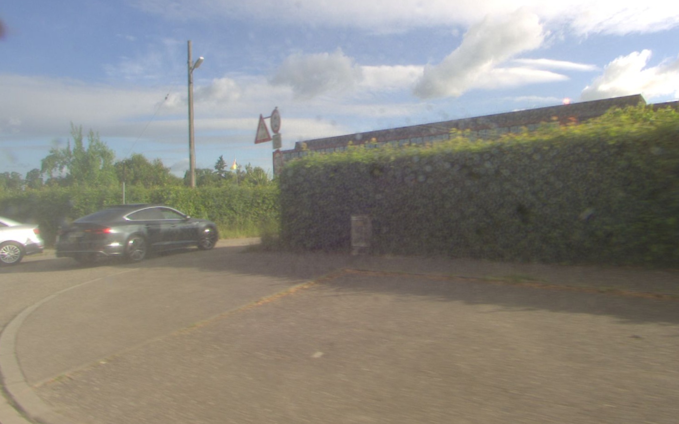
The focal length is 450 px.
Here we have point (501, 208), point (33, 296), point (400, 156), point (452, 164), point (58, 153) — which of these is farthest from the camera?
point (58, 153)

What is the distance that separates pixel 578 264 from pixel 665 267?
1.17m

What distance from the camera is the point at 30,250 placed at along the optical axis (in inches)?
480

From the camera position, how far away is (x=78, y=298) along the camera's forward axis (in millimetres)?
6770

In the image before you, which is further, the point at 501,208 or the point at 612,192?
the point at 501,208

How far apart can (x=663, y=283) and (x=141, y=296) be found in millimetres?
7373

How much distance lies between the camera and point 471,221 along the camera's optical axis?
28.1 ft

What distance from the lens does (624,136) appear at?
725 centimetres

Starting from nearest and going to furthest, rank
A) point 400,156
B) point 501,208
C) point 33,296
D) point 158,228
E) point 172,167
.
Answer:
point 33,296 → point 501,208 → point 400,156 → point 158,228 → point 172,167

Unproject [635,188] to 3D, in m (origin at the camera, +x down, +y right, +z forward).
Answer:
(-0.35, 4.58, 7.04)

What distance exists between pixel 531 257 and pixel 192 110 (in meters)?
16.0

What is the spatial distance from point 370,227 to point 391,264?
4.81 ft

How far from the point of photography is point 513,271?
7213 millimetres

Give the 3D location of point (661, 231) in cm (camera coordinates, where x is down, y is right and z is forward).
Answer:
(28, 491, 695)

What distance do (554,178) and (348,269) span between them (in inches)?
150

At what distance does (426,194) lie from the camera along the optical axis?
29.6 feet

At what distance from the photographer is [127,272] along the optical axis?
29.9ft

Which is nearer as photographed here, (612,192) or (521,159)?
(612,192)

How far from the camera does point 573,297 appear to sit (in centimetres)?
584

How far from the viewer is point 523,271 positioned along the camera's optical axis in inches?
287

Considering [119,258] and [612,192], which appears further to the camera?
[119,258]

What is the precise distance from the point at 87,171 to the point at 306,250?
66.6 ft

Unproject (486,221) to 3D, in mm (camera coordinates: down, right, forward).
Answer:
(162, 2712, 8404)
